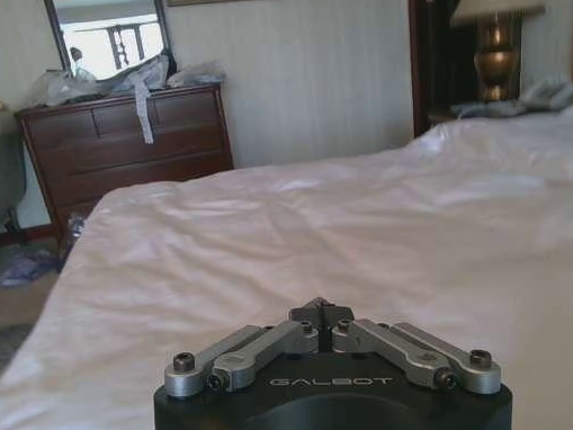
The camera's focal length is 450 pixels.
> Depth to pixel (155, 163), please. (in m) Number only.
2.78
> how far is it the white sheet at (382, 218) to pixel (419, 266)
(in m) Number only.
0.24
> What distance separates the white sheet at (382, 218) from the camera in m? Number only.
0.90
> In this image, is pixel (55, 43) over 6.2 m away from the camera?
No.
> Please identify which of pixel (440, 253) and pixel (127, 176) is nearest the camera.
pixel (440, 253)
